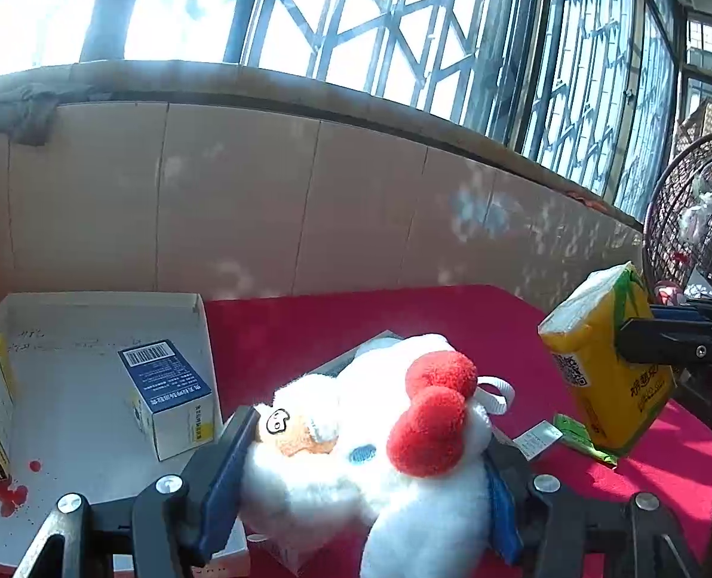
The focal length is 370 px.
blue-and-white box (x, y) = (171, 399)
the white cardboard tray at (63, 423) range from camera (cm) = 21.4
white plush toy visible = yes
the spot at pixel (380, 509) camera range (cm) = 7.9
